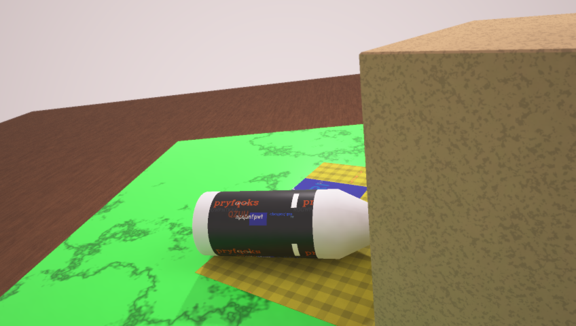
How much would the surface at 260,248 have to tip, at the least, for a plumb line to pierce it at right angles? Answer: 78 deg
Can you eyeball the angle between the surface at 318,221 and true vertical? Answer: 36 deg
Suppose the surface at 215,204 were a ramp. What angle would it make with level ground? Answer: 24 deg
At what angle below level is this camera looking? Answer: 22 deg
